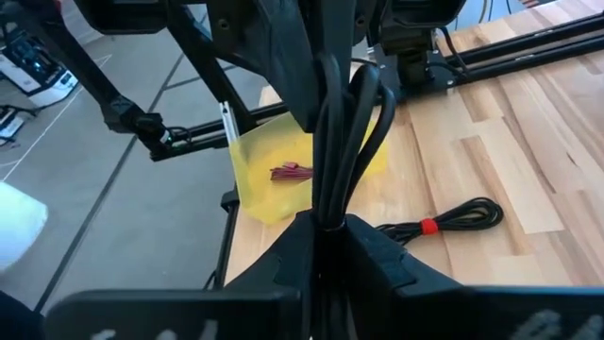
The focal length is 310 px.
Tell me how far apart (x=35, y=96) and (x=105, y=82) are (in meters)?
4.640

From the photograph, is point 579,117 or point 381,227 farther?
point 579,117

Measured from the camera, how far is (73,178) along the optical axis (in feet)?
8.666

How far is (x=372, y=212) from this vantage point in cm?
47.2

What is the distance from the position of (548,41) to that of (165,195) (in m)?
2.060

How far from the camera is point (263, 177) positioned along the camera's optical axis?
604 mm

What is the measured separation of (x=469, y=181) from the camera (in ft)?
1.467

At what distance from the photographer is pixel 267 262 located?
2.70 inches

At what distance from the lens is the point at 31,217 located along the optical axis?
2268 mm

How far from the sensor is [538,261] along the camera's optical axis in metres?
0.355

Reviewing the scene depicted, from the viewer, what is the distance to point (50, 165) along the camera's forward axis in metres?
2.956

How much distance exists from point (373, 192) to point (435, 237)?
0.388ft

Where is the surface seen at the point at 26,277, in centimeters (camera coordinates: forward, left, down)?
(201.4, 181.5, 69.9)

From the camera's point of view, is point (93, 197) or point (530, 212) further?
point (93, 197)

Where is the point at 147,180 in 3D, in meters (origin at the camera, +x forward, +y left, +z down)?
(2.227, 1.110, 0.062)

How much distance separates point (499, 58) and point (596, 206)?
0.328m

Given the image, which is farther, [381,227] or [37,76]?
[37,76]
